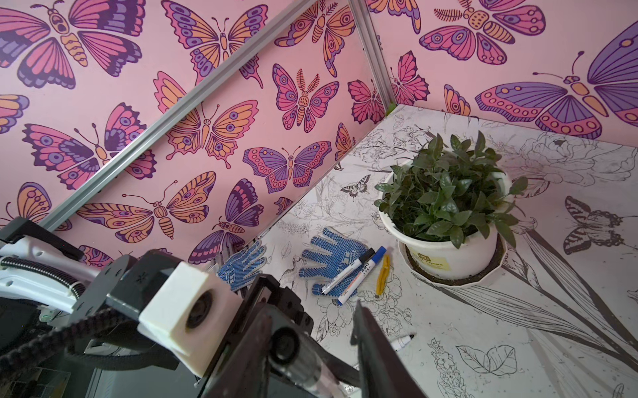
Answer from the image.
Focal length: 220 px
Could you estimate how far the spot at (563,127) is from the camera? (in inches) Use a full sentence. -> From the viewpoint of this photo, the spot at (563,127) is 16.7 inches away.
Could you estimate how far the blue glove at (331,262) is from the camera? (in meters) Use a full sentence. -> Looking through the camera, the blue glove at (331,262) is about 0.511 meters away.
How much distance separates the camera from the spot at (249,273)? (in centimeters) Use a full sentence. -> The estimated depth of the spot at (249,273) from the camera is 63.6 centimeters.
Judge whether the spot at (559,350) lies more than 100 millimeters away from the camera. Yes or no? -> yes
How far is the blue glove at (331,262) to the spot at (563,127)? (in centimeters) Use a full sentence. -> Taking depth into account, the blue glove at (331,262) and the spot at (563,127) are 51.5 centimeters apart.
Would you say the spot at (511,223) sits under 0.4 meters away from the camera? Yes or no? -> yes
